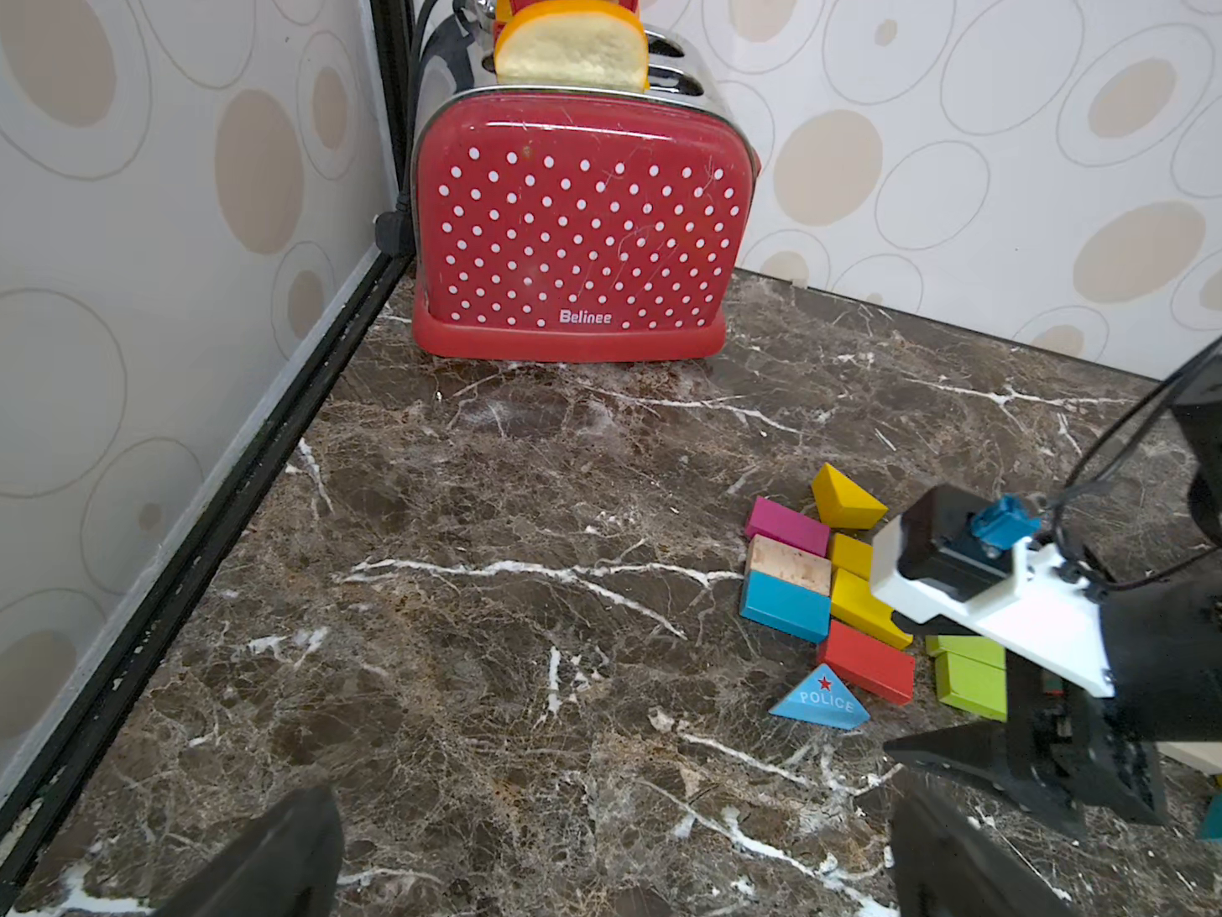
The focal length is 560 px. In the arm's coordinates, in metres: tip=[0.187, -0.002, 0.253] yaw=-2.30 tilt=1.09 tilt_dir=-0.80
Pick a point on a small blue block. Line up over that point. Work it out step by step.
Small blue block: pixel (775, 602)
Going straight down, the gripper lands at: (541, 891)
Offset right in the picture ~ 0.153 m
Offset up in the picture ~ 0.159 m
Picture right, in the arm's axes = (cos(yaw), sin(yaw)) = (cos(-2.30), sin(-2.30)) = (-0.666, -0.746)
Picture up, in the arm's axes = (-sin(yaw), cos(yaw)) = (0.746, -0.666)
Move = offset right * picture right + offset up * picture up = 0.153 * (-0.666, -0.746) + 0.159 * (0.746, -0.666) = (0.017, -0.220) m
New position = tip + move = (0.187, -0.002) + (0.017, -0.220) = (0.204, -0.222) m
Distance to move = sqrt(0.017**2 + (-0.220)**2) = 0.221 m
Lined up before the move (within 0.02 m)? 0.221 >= 0.02, so no
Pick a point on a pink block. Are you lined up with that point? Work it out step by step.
Pink block: pixel (775, 522)
Going straight down, the gripper lands at: (541, 891)
Offset right in the picture ~ 0.163 m
Offset up in the picture ~ 0.222 m
Picture right, in the arm's axes = (cos(yaw), sin(yaw)) = (cos(-2.30), sin(-2.30)) = (-0.666, -0.746)
Picture up, in the arm's axes = (-sin(yaw), cos(yaw)) = (0.746, -0.666)
Move = offset right * picture right + offset up * picture up = 0.163 * (-0.666, -0.746) + 0.222 * (0.746, -0.666) = (0.057, -0.269) m
New position = tip + move = (0.187, -0.002) + (0.057, -0.269) = (0.244, -0.271) m
Distance to move = sqrt(0.057**2 + (-0.269)**2) = 0.275 m
Lined up (within 0.02 m)? 0.275 >= 0.02, so no
